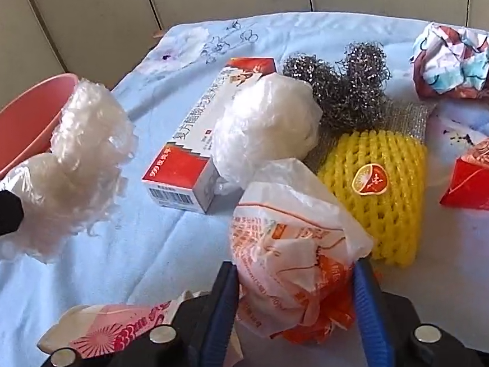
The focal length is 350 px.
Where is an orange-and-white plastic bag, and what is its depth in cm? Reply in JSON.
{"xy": [298, 244], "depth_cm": 11.2}
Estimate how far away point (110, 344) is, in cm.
11.1
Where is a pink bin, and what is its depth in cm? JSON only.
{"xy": [20, 131], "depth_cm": 40.5}
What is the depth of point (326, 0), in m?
0.74
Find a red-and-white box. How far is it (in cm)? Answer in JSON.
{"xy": [182, 176], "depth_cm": 19.1}
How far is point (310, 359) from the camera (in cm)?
13.5
